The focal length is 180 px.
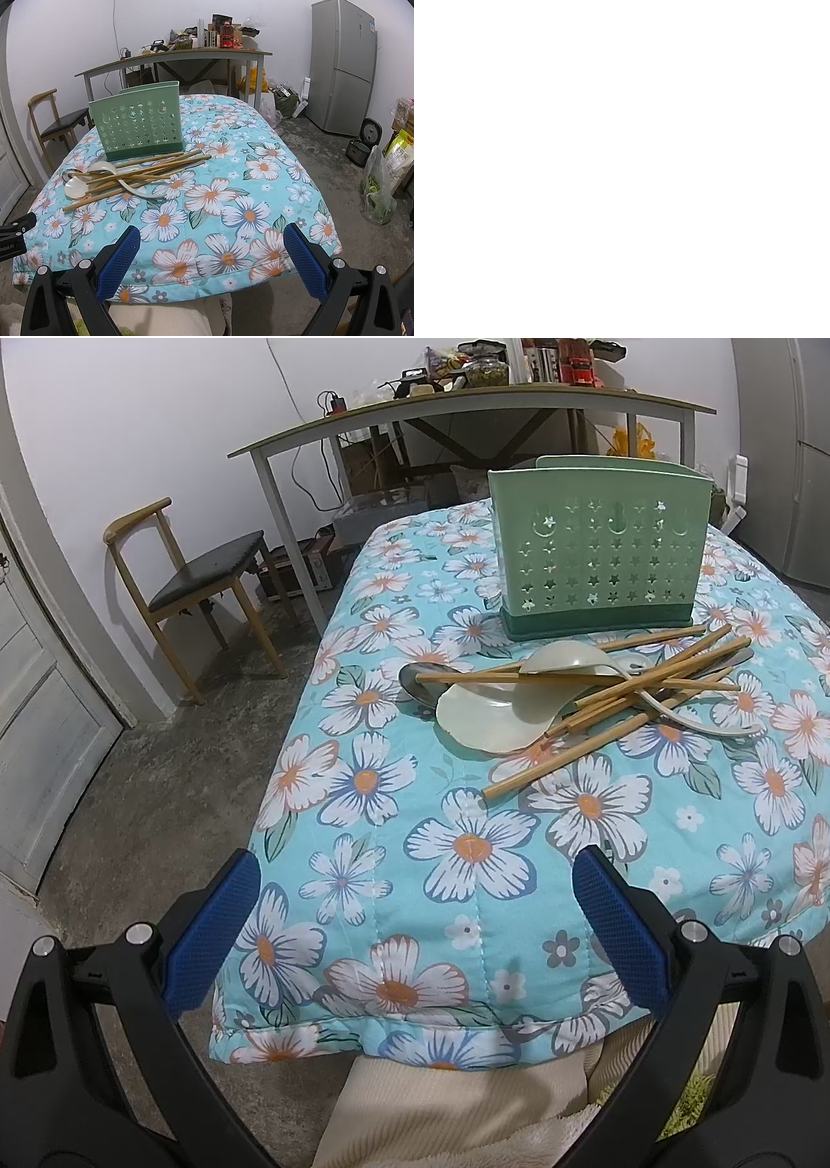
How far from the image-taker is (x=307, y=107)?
1.922m

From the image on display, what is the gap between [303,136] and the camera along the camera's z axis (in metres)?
1.553

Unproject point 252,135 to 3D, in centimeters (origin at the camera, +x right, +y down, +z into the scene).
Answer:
(10.8, -8.0, 41.5)

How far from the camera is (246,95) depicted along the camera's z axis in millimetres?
1424

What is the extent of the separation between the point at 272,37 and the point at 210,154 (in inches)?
86.01

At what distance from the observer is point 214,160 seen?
34.0 cm

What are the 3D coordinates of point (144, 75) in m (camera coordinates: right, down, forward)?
(-0.669, -0.988, 1.629)

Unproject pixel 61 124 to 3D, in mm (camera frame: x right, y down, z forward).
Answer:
(-1048, -332, 937)

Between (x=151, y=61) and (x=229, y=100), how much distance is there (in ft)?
1.808

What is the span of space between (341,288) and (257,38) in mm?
2377

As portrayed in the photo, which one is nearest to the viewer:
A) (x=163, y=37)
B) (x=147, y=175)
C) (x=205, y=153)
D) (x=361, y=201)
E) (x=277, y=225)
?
(x=277, y=225)

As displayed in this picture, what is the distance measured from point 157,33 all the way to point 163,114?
2181 mm

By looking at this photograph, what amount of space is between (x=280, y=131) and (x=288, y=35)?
1.330m

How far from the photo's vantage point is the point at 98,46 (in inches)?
57.03

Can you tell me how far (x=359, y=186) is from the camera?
0.959 m

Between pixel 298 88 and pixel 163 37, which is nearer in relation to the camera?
pixel 163 37

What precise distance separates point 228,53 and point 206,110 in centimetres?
47.0

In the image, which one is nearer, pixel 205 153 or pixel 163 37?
pixel 205 153

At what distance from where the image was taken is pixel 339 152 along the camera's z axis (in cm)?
134.5

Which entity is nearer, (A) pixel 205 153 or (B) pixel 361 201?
(A) pixel 205 153

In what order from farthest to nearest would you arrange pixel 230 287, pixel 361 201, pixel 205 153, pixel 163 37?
pixel 163 37, pixel 361 201, pixel 205 153, pixel 230 287

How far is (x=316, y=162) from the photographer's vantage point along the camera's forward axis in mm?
1204

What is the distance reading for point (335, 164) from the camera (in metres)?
1.184
